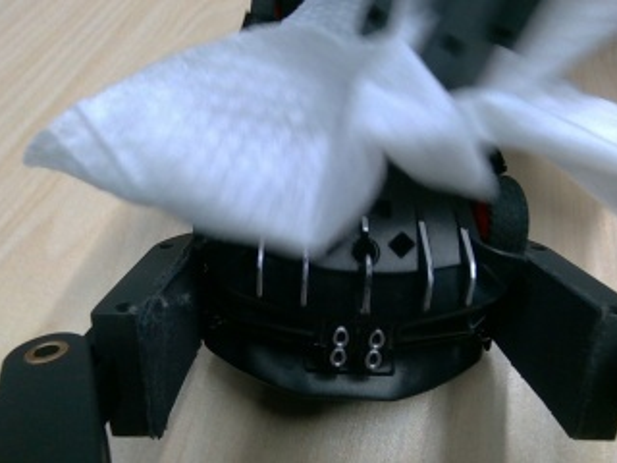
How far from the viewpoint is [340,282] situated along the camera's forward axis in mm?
73

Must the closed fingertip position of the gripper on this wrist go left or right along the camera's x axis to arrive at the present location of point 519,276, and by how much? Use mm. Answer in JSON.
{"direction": "right", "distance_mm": 31}

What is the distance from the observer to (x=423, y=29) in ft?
0.247

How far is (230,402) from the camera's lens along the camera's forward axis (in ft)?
0.337

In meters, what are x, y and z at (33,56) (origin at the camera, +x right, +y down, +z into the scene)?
(-0.118, -0.075, 0.179)

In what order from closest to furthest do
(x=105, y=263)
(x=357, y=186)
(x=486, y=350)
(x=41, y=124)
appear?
(x=357, y=186) < (x=486, y=350) < (x=105, y=263) < (x=41, y=124)

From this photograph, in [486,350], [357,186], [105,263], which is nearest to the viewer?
[357,186]

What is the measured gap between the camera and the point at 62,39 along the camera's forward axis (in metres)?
0.185

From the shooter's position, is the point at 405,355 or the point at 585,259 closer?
the point at 405,355

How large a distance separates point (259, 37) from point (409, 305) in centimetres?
5.7

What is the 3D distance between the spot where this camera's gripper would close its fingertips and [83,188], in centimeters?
9.2

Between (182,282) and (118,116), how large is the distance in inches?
1.20

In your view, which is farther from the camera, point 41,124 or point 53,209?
point 41,124

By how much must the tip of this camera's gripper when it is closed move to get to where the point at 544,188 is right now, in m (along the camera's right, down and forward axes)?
(0.066, -0.021, 0.020)

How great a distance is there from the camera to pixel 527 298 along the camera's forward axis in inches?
3.10

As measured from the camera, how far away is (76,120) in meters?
0.068

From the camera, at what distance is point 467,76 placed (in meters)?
0.076

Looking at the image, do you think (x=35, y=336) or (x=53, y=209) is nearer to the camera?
(x=35, y=336)

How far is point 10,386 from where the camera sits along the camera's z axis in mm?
53

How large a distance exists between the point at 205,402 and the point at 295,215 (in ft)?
0.191

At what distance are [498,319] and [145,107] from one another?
80 mm

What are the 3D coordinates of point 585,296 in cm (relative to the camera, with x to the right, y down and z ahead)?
(4.4, 1.0, 6.6)

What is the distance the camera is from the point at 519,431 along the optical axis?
97 millimetres

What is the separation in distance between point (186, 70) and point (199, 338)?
5.2 cm

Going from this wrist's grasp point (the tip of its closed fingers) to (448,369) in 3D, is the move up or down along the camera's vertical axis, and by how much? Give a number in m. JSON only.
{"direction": "down", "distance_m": 0.019}

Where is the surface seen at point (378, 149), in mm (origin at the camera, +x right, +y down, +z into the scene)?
(12, -14, 72)
